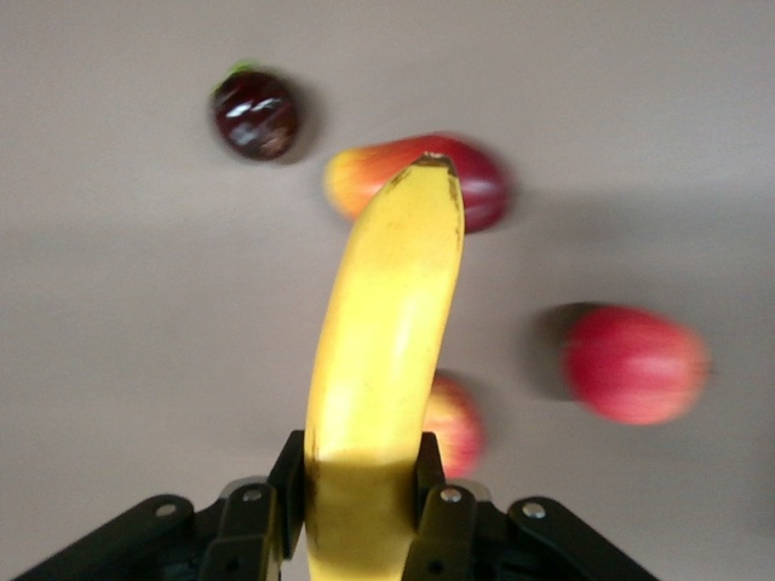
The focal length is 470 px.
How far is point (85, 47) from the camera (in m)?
0.352
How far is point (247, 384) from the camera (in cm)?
38.9
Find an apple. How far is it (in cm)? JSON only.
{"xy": [636, 366], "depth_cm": 28.0}
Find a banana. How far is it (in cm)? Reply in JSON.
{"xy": [396, 277], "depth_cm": 13.3}
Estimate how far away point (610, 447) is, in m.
0.365
